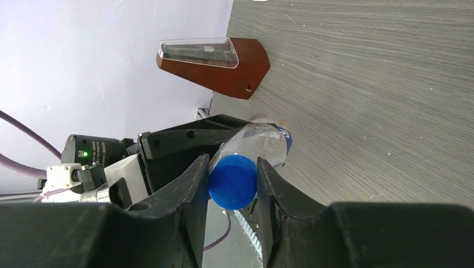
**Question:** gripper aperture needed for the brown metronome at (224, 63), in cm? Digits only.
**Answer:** 9.6

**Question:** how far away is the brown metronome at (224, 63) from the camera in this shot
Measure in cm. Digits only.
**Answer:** 44.3

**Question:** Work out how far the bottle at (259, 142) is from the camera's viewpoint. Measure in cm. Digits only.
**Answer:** 20.7

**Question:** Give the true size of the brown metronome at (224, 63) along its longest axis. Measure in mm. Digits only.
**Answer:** 204

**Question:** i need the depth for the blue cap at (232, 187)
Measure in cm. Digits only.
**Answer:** 14.1

